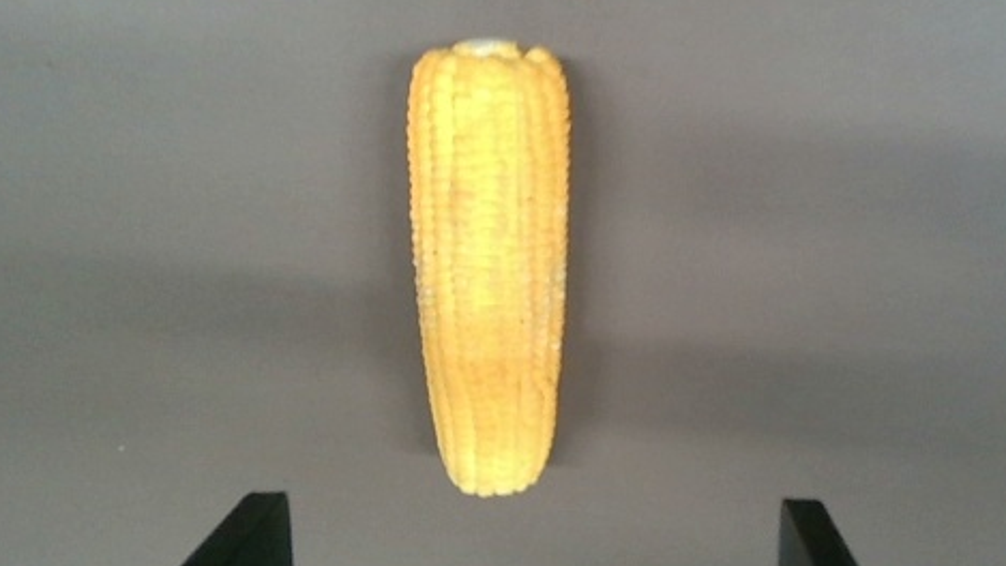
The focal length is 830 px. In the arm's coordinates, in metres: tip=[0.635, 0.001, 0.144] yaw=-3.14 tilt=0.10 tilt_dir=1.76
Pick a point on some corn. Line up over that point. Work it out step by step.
Corn: pixel (490, 266)
Spot straight below the gripper: (554, 327)
Gap right in the image ≈ -0.019 m
Gap up in the image ≈ 0.023 m
Image right, in the arm's axes = (cos(yaw), sin(yaw)) = (cos(-3.14), sin(-3.14)) = (-1.000, -0.002)
Image up, in the arm's axes = (-sin(yaw), cos(yaw)) = (0.002, -1.000)
Move = gap right * image right + gap up * image up = -0.019 * (-1.000, -0.002) + 0.023 * (0.002, -1.000) = (0.019, -0.023) m
Target = tip + move = (0.635, 0.001) + (0.019, -0.023) = (0.654, -0.022) m
Distance to move = sqrt(0.019^2 + (-0.023)^2) = 0.030 m
Lined up before moving (within 0.02 m)? 0.030 >= 0.02, so no
